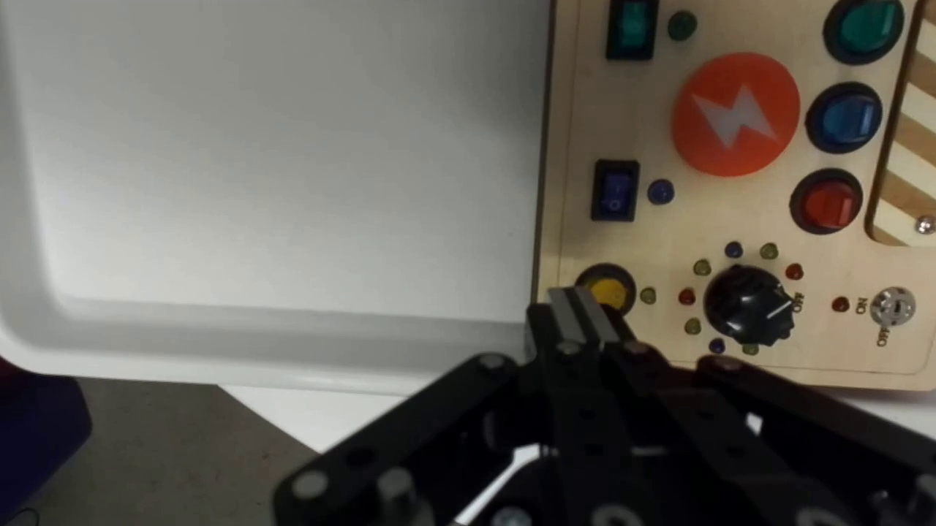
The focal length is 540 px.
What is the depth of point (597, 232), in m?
0.197
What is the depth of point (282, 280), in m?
0.238
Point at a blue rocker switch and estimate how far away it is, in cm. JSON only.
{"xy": [613, 191], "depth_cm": 19.1}
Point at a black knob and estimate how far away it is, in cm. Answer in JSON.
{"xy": [747, 302], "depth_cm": 18.8}
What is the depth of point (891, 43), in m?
0.170
